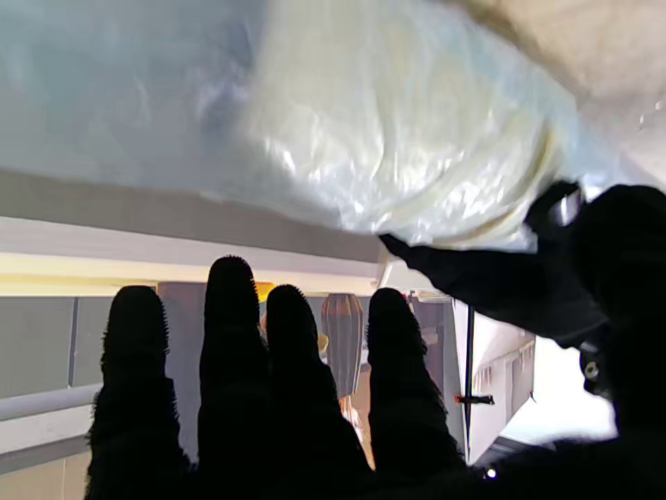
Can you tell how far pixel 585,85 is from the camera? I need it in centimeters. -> Approximately 20.7 cm.
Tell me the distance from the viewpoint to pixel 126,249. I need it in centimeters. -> Approximately 40.0 cm.
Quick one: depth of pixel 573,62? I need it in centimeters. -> Approximately 18.7 cm.
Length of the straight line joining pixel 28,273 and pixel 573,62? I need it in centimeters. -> Approximately 43.0 cm.
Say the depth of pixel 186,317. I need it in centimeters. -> Approximately 44.8 cm.
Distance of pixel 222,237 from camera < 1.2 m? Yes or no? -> Yes.
